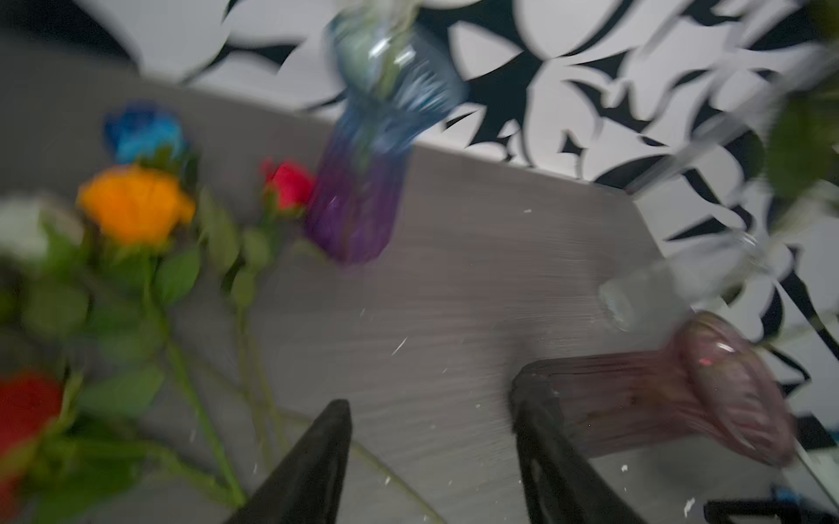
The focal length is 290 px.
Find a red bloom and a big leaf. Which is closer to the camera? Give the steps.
Red bloom: pixel (289, 182), depth ≈ 33.6 cm
Big leaf: pixel (123, 394), depth ≈ 23.3 cm
Comparison: 23.3 < 33.6
Closer to the camera: big leaf
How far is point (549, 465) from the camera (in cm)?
6.7
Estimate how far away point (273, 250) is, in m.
0.34
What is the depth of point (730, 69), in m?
0.57
